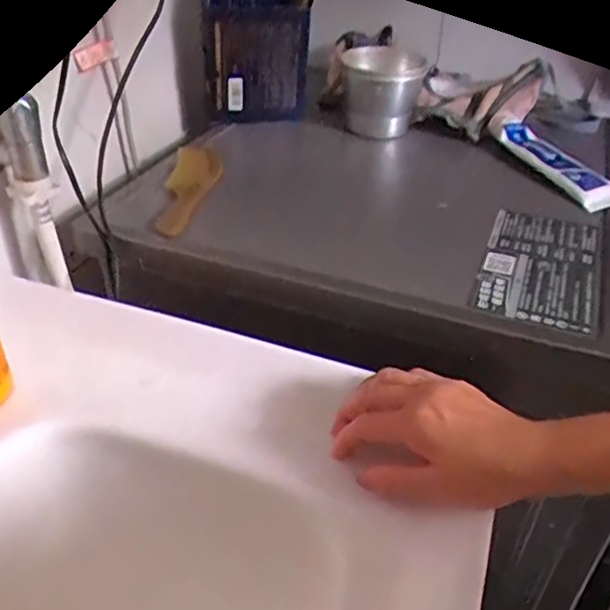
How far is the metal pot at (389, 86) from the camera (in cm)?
80.3
